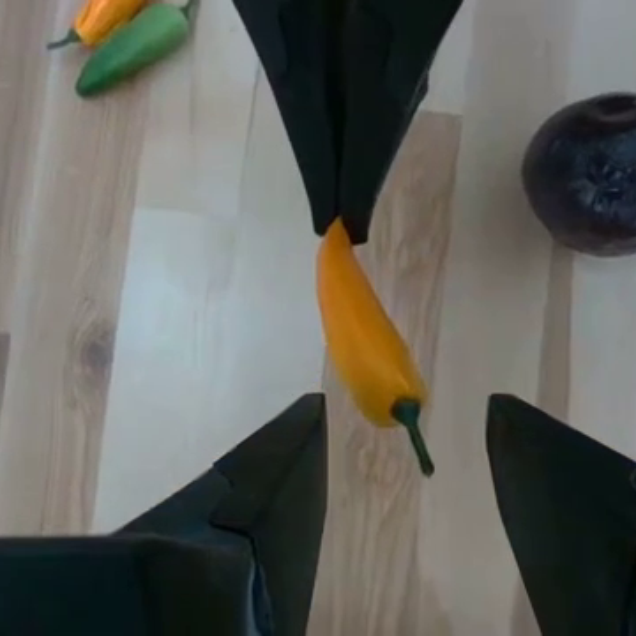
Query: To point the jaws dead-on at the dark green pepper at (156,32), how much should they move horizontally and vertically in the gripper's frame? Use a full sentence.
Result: Getting the TCP in line with the dark green pepper at (156,32) takes 92 mm left and 88 mm up.
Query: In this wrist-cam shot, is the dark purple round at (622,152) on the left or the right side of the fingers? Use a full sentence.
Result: To center on the dark purple round at (622,152), the arm must translate right.
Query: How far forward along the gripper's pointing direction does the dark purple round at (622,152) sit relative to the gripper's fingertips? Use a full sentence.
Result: Counting only the direction the gripper points, the dark purple round at (622,152) is ahead of the jaw tips by 103 mm.
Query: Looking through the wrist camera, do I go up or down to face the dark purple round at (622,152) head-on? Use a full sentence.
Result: As shown by the wrist cam, the gripper reaches the dark purple round at (622,152) in aim by moving up.
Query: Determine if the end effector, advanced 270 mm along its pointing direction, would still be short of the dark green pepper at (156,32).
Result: nope
